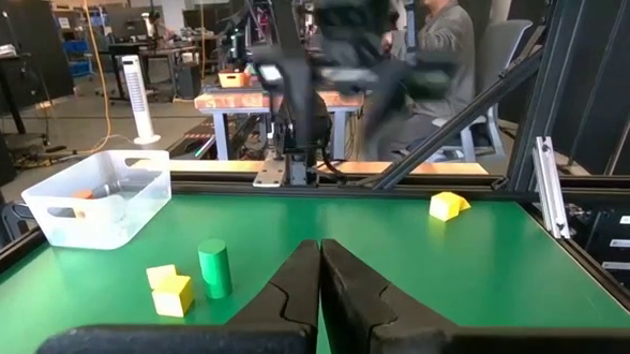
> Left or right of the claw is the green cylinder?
Left.
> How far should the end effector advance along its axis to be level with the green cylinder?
~219 millimetres.
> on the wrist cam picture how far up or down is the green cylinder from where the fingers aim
Down: 133 millimetres.
